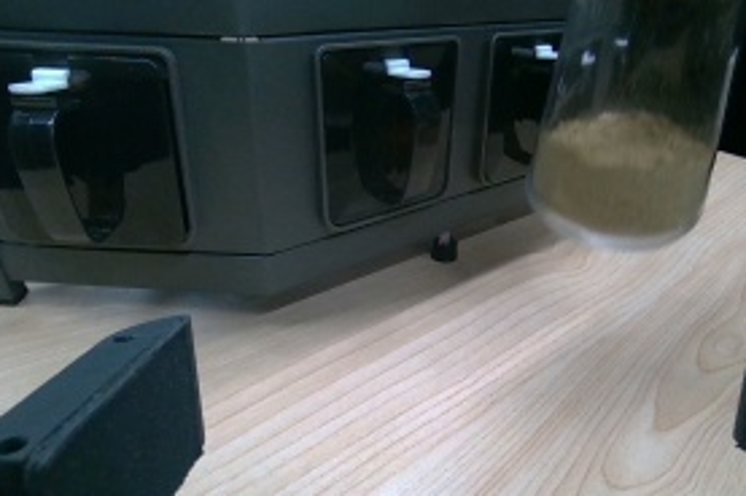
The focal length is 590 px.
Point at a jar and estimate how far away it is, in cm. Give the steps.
Pixel: (650, 39)
Endpoints: (554, 84), (719, 122)
Size in pixels = sqrt((719 - 554)^2 + (122 - 84)^2) = 169 px
Actual size: about 6.4 cm
Distance from the camera = focal length * actual size / size in pixels = 590 * 6.4 / 169 = 22.3 cm
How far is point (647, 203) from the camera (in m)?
0.225
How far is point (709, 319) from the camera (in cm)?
34.2
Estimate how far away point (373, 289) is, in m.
0.342
